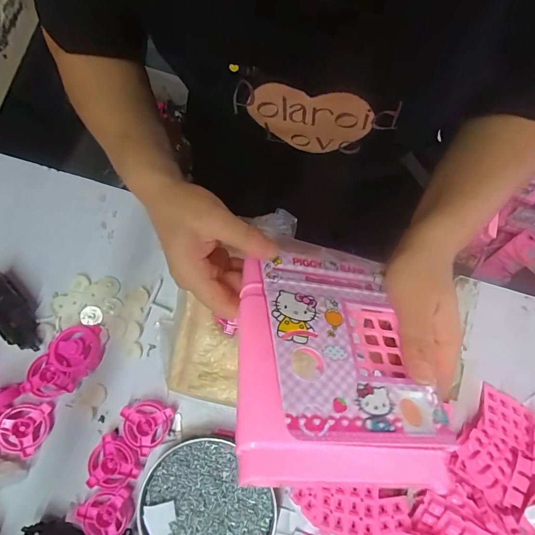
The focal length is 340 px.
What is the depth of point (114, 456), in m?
0.359
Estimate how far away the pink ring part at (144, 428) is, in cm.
37.2
